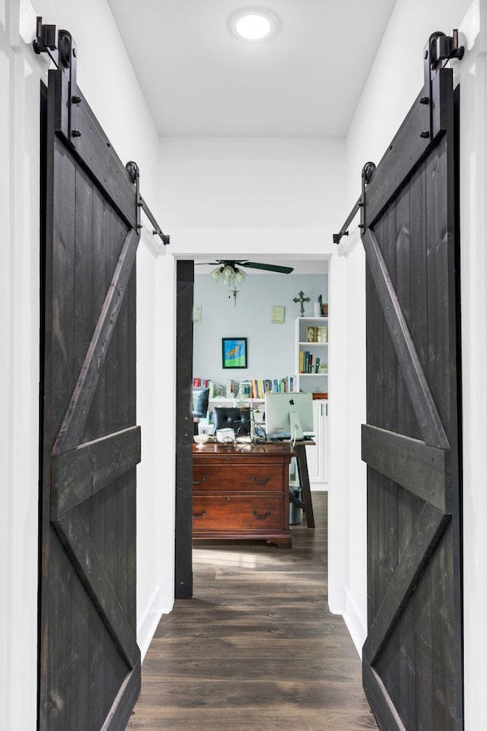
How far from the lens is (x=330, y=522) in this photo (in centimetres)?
321

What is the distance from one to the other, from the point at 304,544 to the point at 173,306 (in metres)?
2.34

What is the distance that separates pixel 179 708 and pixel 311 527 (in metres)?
2.85

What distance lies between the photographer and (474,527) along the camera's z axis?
1.30m

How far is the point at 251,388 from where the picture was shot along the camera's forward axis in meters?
6.90

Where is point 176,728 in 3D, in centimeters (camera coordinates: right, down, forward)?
(-25, 137, 203)

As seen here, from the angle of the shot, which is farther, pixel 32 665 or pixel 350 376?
pixel 350 376

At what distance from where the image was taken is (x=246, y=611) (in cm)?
311

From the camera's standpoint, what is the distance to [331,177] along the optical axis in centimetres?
319

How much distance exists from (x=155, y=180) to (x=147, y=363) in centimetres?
107

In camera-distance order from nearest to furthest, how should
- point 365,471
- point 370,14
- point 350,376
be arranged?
point 370,14 < point 365,471 < point 350,376

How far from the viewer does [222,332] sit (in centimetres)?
706

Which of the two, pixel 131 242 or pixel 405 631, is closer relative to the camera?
pixel 405 631

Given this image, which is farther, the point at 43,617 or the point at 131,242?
the point at 131,242

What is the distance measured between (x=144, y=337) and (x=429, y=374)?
1641mm

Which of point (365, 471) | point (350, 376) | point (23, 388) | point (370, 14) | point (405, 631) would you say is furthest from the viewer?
point (350, 376)

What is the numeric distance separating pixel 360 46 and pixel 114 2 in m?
1.04

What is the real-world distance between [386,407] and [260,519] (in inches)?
101

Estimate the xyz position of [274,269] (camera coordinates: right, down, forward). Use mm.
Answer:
(277, -858, 4866)

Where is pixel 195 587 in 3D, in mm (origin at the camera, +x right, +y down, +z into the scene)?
(-311, 1433, 3491)

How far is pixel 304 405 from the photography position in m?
5.03

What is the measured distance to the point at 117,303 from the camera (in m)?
1.96

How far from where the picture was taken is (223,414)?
525 centimetres
